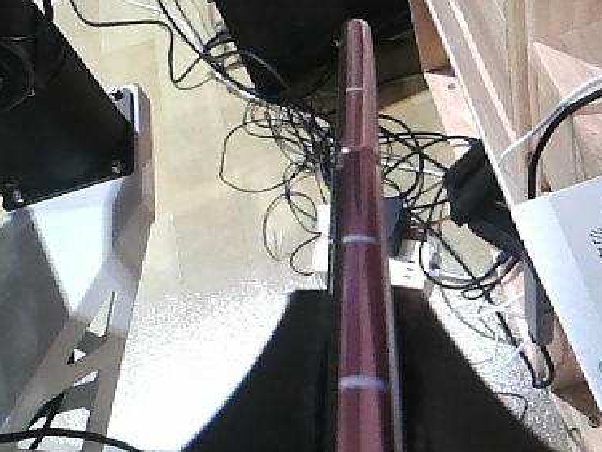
Q1. Is distance camera to the point at (x=317, y=181) smaller than 0.8 m?
A1. no

Q2. So how far away from us is the point at (x=72, y=113) in this picture?
A2. Roughly 0.51 m from the viewpoint.

Q3. So is the point at (x=260, y=220) further from the camera than 3 m, would you say?
A3. no

Q4. Check whether the point at (x=343, y=193) lies at a greater depth than the point at (x=465, y=127).
A4. no

Q5. Distance from the point at (x=343, y=193) to the point at (x=332, y=21)?
A5. Approximately 1.38 m.

